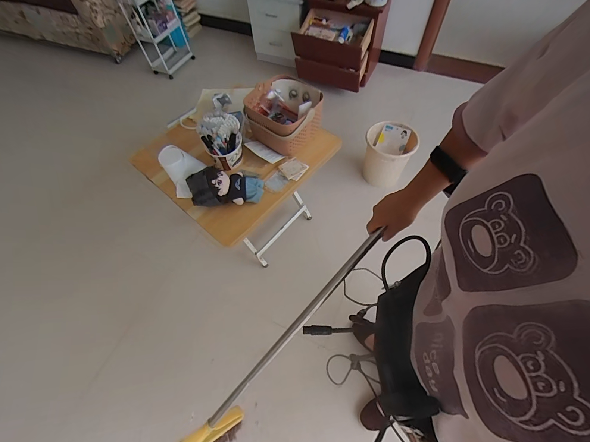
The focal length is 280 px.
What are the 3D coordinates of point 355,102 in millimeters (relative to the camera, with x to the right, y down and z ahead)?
(402, -784, 1842)

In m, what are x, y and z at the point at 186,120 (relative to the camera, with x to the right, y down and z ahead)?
(-0.412, -0.381, 1.060)

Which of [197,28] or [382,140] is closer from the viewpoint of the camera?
[382,140]

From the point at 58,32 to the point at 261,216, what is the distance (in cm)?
182.3

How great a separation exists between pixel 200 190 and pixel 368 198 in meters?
0.979

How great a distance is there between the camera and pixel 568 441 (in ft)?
0.449

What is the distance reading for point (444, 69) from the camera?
182.3 cm

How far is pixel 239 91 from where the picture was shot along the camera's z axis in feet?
3.605

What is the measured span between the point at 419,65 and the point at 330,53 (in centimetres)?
88.7

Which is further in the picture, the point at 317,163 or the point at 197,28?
the point at 197,28

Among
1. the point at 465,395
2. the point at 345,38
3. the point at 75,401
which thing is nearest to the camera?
the point at 465,395

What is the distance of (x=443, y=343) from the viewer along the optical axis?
0.228m

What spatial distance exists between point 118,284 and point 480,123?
5.388ft

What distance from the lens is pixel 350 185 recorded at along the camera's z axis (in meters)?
1.476

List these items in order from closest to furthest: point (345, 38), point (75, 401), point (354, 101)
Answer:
1. point (75, 401)
2. point (345, 38)
3. point (354, 101)

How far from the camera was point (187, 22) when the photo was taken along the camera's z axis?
1805mm

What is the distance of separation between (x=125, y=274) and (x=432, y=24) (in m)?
2.551

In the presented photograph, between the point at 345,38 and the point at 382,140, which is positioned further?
the point at 345,38

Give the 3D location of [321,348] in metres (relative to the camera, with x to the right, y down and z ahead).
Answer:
(0.109, 0.523, 1.144)

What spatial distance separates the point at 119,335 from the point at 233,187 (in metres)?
1.043

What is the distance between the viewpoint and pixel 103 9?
1451 mm

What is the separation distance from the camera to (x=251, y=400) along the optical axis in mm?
1025

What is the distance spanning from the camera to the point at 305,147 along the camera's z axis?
100.5 cm
